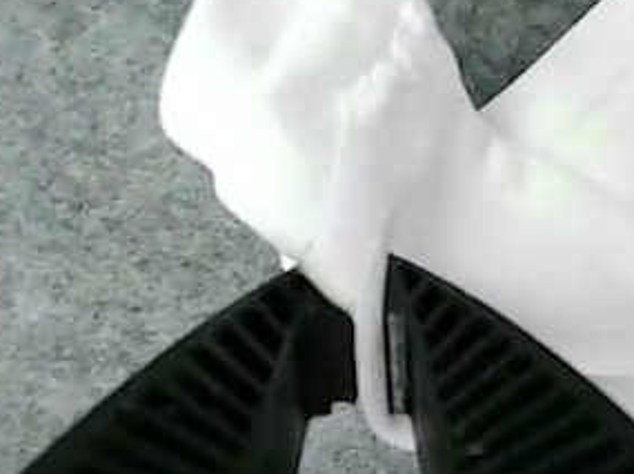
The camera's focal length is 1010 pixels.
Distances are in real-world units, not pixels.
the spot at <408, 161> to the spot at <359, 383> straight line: 3.4 cm
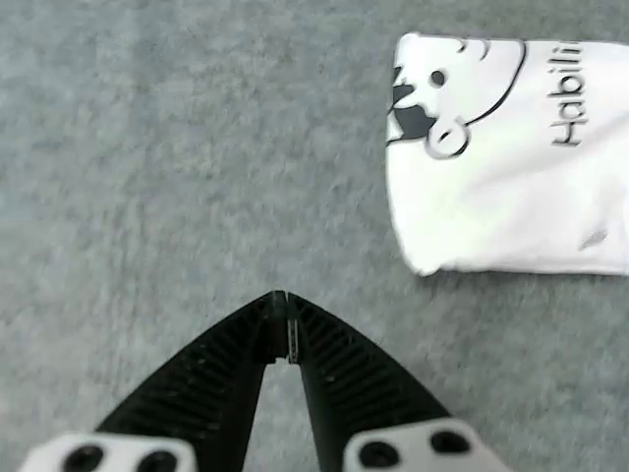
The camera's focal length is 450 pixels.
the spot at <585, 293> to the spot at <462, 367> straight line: 9.2 cm
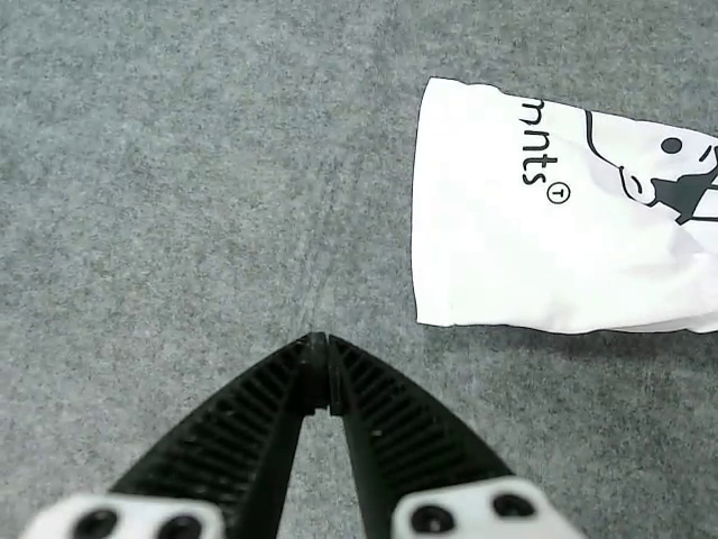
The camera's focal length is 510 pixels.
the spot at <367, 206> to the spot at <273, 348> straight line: 10.0 cm
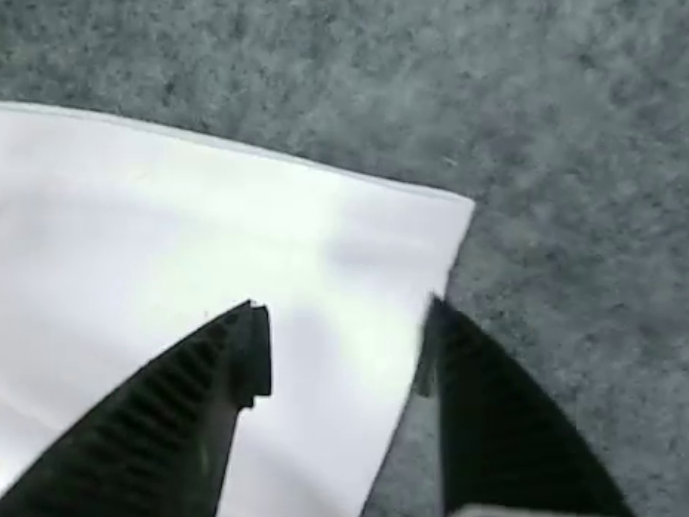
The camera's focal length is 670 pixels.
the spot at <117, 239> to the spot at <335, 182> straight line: 4.8 cm
